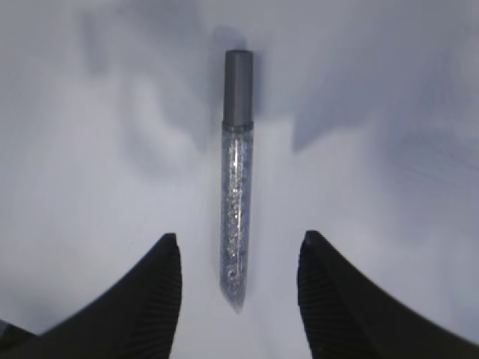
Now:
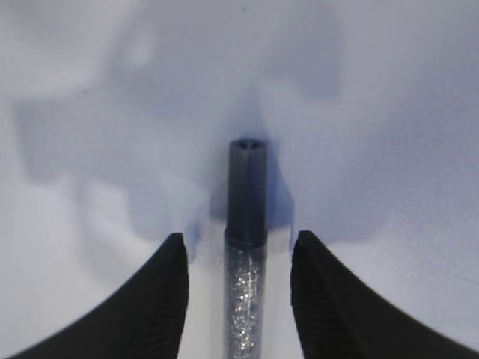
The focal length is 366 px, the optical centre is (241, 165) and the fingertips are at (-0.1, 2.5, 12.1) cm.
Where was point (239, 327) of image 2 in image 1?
[232, 196]
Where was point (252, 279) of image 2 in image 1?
[243, 156]
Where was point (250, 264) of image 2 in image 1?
[241, 144]
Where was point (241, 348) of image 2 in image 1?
[234, 213]
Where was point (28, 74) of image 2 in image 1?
out of view
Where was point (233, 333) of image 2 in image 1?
[228, 200]
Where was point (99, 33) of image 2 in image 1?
out of view
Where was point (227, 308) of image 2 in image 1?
[224, 182]
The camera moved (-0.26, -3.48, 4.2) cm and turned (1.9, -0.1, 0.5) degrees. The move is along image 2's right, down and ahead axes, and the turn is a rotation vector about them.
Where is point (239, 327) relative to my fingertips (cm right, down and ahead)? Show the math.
In image 1: (232, 196)
Lens distortion: small
Without the rotation = (232, 196) rotated by (-1.9, 0.1, -0.5) degrees = (233, 208)
Disparity in y = 208 - 327 = -119 px
Pixels from centre = 208 - 165 = 43 px
Depth = (focal length * move down - pixels from centre * move ahead) / disparity = (366 * (-3.48) - 43 * 4.2) / (-119) = (-1273.68 - 180.6) / (-119) = -1454.28 / (-119) = 12.2 cm
Right of the camera = (x - centre x) * depth / focal length = (239 - 241) * 12.2 / 366 = -0.1 cm
Down from the camera = (y - centre y) * depth / focal length = (327 - 165) * 12.2 / 366 = 5.4 cm
From the fingertips = (right, down, depth) - fingertips = (-0.1, 5.4, 12.2) - (-0.1, 2.5, 12.1) = (0.0, 2.9, 0.1) cm
Is that point where the fingertips would close? no
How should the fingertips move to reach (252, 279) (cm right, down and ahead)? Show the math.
In image 1: (243, 156)
Lens distortion: small
Without the rotation = (243, 156) rotated by (-1.9, 0.1, -0.5) degrees = (244, 168)
Disparity in y = 168 - 279 = -111 px
Pixels from centre = 168 - 165 = 3 px
Depth = (focal length * move down - pixels from centre * move ahead) / disparity = (366 * (-3.48) - 3 * 4.2) / (-111) = (-1273.68 - 12.6) / (-111) = -1286.28 / (-111) = 11.6 cm
Right of the camera = (x - centre x) * depth / focal length = (252 - 241) * 11.6 / 366 = 0.3 cm
Down from the camera = (y - centre y) * depth / focal length = (279 - 165) * 11.6 / 366 = 3.6 cm
From the fingertips = (right, down, depth) - fingertips = (0.3, 3.6, 11.6) - (-0.1, 2.5, 12.1) = (0.4, 1.1, -0.5) cm
Is that point where the fingertips would close? yes
